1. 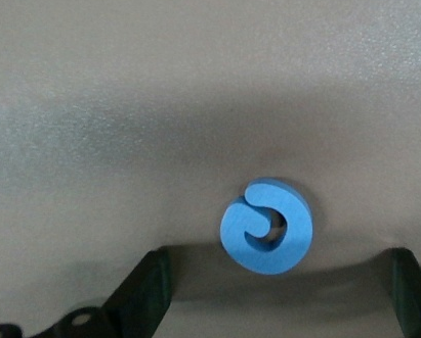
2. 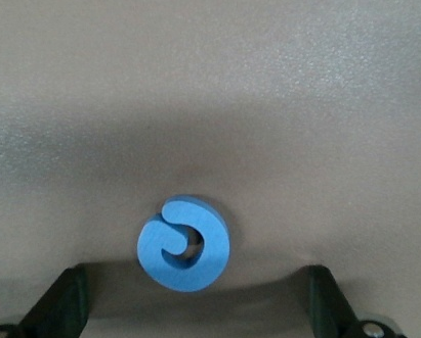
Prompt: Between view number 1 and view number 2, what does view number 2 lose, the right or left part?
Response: Left

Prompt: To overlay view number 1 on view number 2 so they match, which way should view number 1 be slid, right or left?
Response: Left

